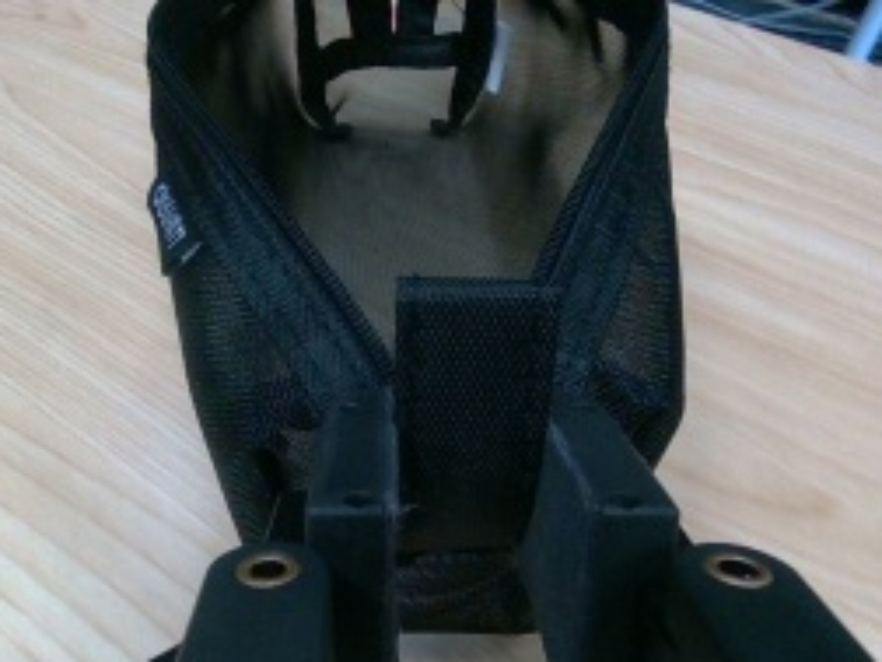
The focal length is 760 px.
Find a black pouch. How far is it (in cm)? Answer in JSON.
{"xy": [414, 201], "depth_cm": 24.0}
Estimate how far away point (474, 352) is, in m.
0.086
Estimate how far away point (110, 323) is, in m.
0.209
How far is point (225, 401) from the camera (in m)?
0.108
